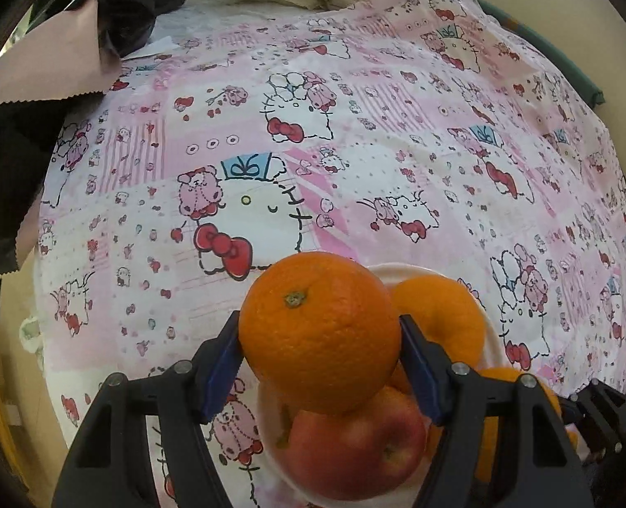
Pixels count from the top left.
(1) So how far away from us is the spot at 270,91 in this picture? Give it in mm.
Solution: 273
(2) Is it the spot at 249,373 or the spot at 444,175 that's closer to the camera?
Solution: spot at 249,373
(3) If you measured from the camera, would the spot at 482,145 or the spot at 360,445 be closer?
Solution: spot at 360,445
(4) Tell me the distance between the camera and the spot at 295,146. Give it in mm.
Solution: 247
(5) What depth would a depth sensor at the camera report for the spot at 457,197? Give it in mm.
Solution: 241
